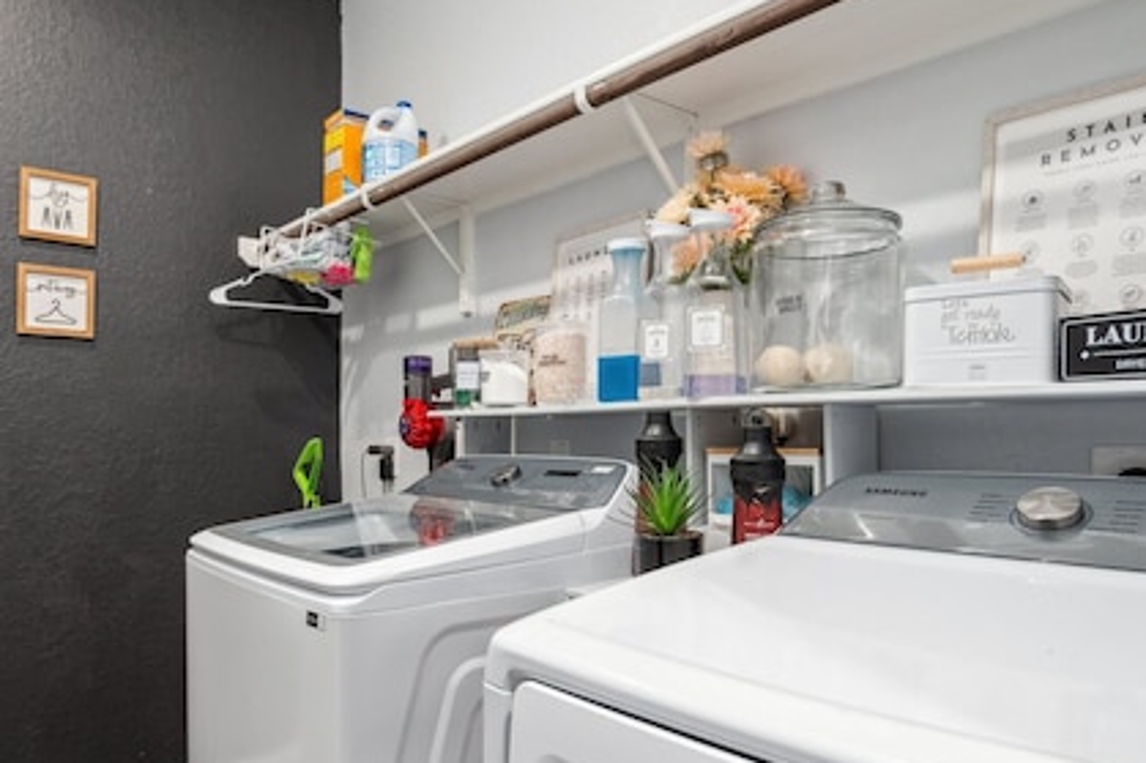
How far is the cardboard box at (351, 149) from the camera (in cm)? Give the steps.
Endpoints: (321, 190), (427, 133)
Actual size: about 37.1 cm
Size in pixels = sqrt((427 - 321)^2 + (190 - 133)^2) = 120 px
Focal length: about 770 px
Depth = focal length * actual size / size in pixels = 770 * 37.1 / 120 = 238.1 cm
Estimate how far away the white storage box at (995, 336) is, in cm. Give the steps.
Endpoints: (903, 314), (1064, 314)
Actual size: about 20.2 cm
Size in pixels = 1064 - 903 = 161 px
Depth = focal length * actual size / size in pixels = 770 * 20.2 / 161 = 96.6 cm
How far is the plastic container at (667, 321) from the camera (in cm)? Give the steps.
Endpoints: (665, 221), (660, 399)
Actual size: about 33.9 cm
Size in pixels = sqrt((665 - 660)^2 + (399 - 221)^2) = 178 px
Depth = focal length * actual size / size in pixels = 770 * 33.9 / 178 = 146.6 cm
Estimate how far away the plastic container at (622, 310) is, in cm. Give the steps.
Endpoints: (622, 237), (615, 403)
Actual size: about 33.2 cm
Size in pixels = sqrt((622 - 615)^2 + (403 - 237)^2) = 166 px
Depth = focal length * actual size / size in pixels = 770 * 33.2 / 166 = 154.0 cm
